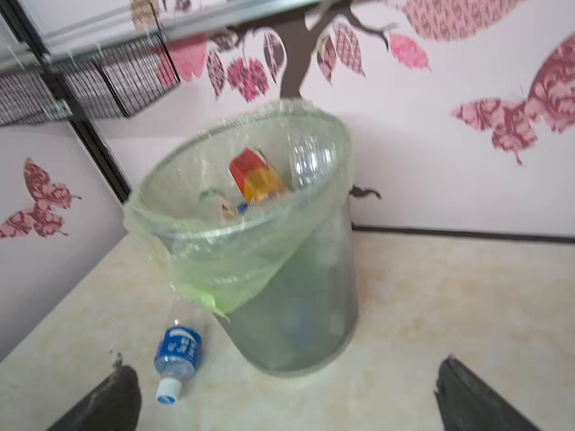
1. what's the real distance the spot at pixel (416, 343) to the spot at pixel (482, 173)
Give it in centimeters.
~30 cm
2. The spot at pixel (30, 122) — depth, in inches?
~24 in
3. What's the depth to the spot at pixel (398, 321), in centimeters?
~47 cm
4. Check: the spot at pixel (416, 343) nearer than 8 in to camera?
no
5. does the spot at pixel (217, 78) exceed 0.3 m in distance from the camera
yes
